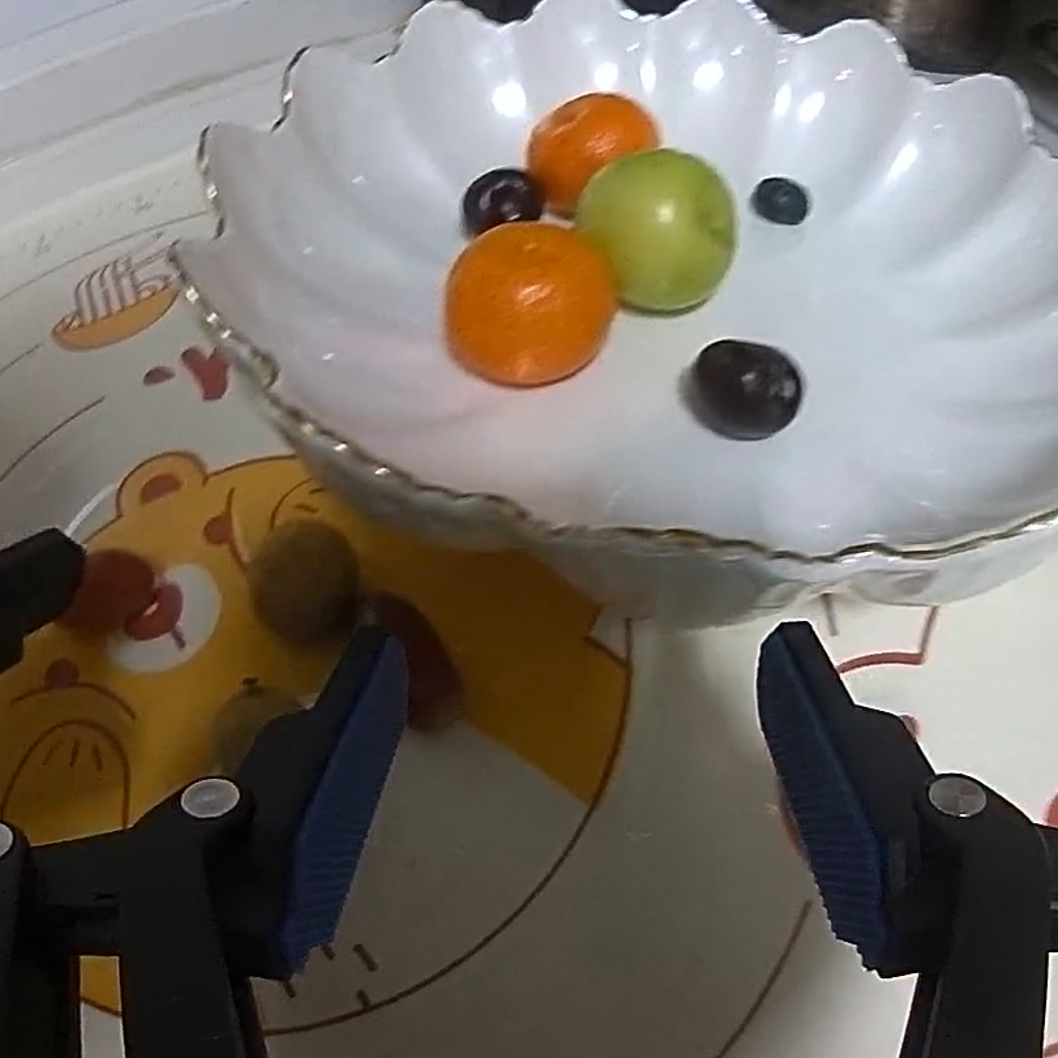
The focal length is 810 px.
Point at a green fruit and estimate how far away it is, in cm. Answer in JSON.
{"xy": [659, 211], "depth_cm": 21.9}
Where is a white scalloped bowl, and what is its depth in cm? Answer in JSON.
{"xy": [971, 312], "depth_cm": 24.7}
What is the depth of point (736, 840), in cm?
14.6
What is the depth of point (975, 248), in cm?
25.9
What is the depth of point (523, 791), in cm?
15.3
